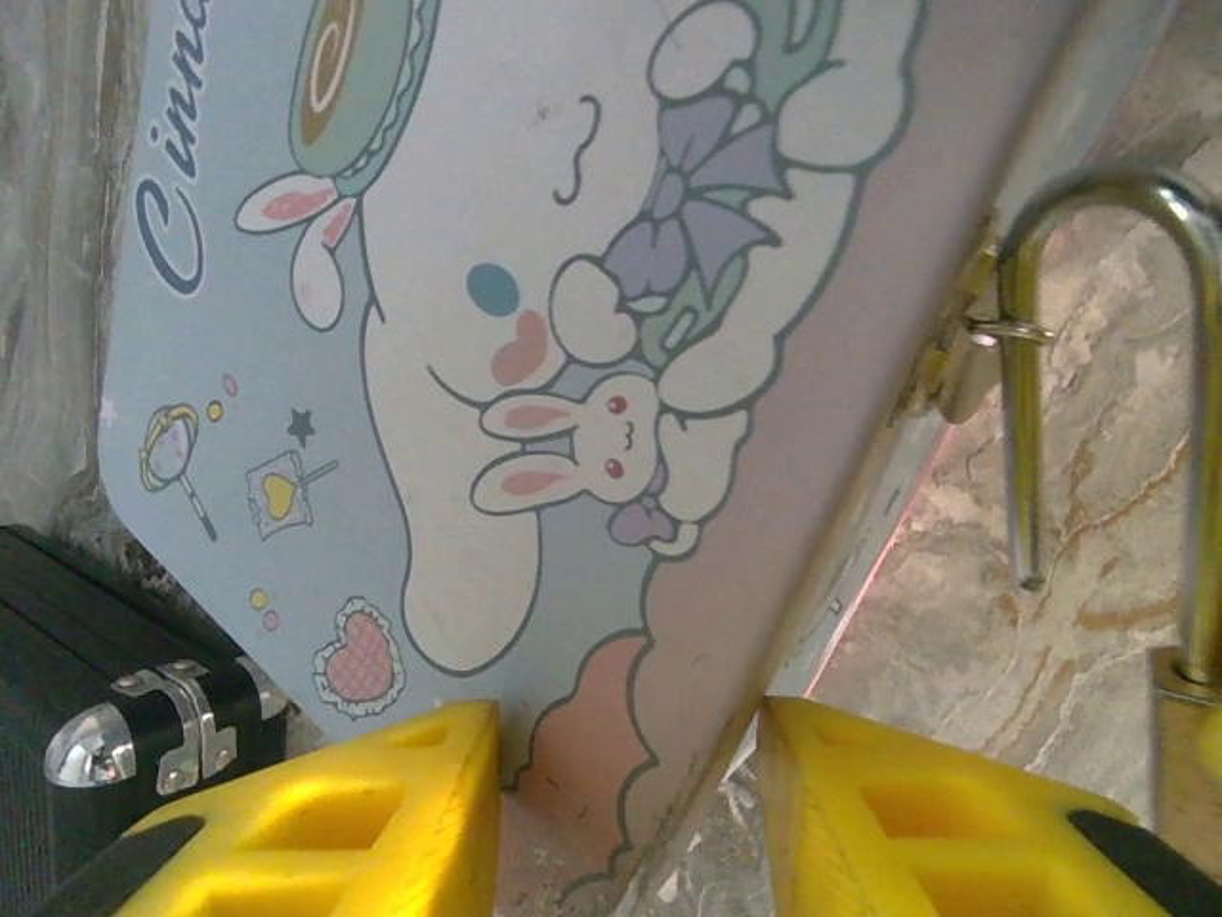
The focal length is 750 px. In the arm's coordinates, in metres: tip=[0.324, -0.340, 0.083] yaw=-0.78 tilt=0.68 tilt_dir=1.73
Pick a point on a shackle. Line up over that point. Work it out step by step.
Shackle: at (1108, 188)
Where the gripper would land: (630, 741)
Error right in the picture ~ 0.048 m
Error up in the picture ~ 0.061 m
Picture right, in the arm's axes = (cos(yaw), sin(yaw)) = (cos(-0.78), sin(-0.78)) = (0.711, -0.703)
Picture up, in the arm's axes = (-sin(yaw), cos(yaw)) = (0.703, 0.711)
Move = error right * picture right + error up * picture up = 0.048 * (0.711, -0.703) + 0.061 * (0.703, 0.711) = (0.077, 0.010) m
Goal = tip + move = (0.324, -0.340) + (0.077, 0.010) = (0.401, -0.330) m
Distance to move = sqrt(0.077**2 + 0.010**2) = 0.078 m
Already lined up (within 0.02 m)? 0.078 >= 0.02, so no
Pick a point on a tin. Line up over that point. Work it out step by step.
Tin: at (571, 287)
Where the gripper would land: (630, 741)
Error right in the picture ~ 0.000 m
Error up in the picture ~ 0.054 m
Picture right, in the arm's axes = (cos(yaw), sin(yaw)) = (cos(-0.78), sin(-0.78)) = (0.711, -0.703)
Picture up, in the arm's axes = (-sin(yaw), cos(yaw)) = (0.703, 0.711)
Move = error right * picture right + error up * picture up = 0.000 * (0.711, -0.703) + 0.054 * (0.703, 0.711) = (0.038, 0.038) m
Goal = tip + move = (0.324, -0.340) + (0.038, 0.038) = (0.362, -0.302) m
Distance to move = sqrt(0.038**2 + 0.038**2) = 0.054 m
Already lined up (within 0.02 m)? 0.054 >= 0.02, so no
